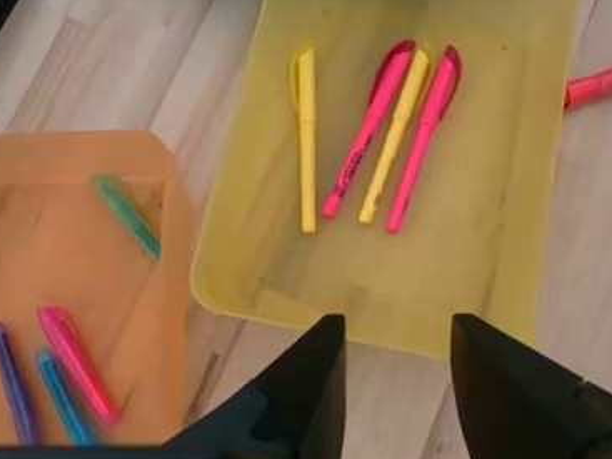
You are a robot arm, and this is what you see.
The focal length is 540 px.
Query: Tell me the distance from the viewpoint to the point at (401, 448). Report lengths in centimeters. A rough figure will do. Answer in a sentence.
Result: Measured from the camera, the point at (401, 448) is 33 cm away.
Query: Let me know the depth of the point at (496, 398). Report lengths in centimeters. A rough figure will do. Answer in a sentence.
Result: The point at (496, 398) lies at roughly 8 cm from the camera.
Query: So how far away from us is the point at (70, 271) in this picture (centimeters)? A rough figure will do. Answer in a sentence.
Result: The range from the camera to the point at (70, 271) is 37 cm.
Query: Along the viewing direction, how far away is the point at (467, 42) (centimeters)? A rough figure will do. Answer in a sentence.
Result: The camera sees the point at (467, 42) at a depth of 39 cm.
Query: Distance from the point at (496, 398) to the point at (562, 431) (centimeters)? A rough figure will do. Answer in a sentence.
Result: Measured in 3D, the distance from the point at (562, 431) to the point at (496, 398) is 2 cm.
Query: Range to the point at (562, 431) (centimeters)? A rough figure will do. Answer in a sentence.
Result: The point at (562, 431) has a depth from the camera of 6 cm.
